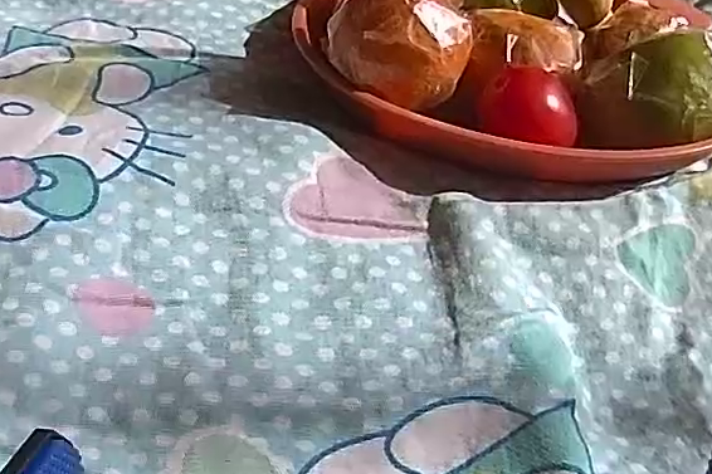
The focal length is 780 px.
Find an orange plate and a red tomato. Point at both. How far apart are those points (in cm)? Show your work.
Orange plate: at (576, 162), depth: about 20.2 cm
Red tomato: at (527, 106), depth: about 20.7 cm
Offset across the image: about 2.0 cm
Depth offset = 20.7 - 20.2 = 0.5 cm
Straight-line distance = sqrt(offset across the image^2 + depth offset^2) = sqrt(2.0^2 + 0.5^2) = 2.1 cm
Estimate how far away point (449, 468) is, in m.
0.156
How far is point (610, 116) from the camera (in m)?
0.216
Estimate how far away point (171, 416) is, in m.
0.149
